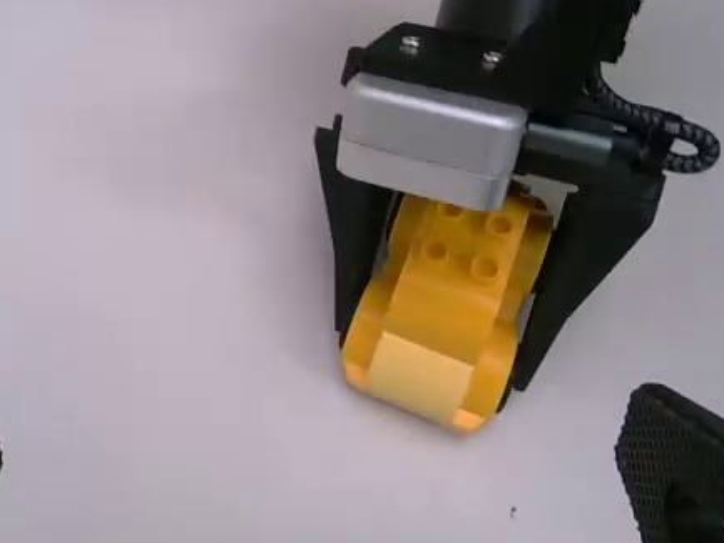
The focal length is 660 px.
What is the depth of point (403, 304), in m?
0.212
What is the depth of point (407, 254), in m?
0.216
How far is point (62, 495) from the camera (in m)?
0.233
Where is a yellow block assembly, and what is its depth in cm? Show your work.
Pixel: (458, 293)
Opposite edges: (378, 267), (516, 322)
Size in the image = sqrt((516 - 378)**2 + (322 - 267)**2) = 149 px
True size ~ 4.9 cm
Distance from the camera = focal length * true size / size in the image = 660 * 4.9 / 149 = 21.7 cm
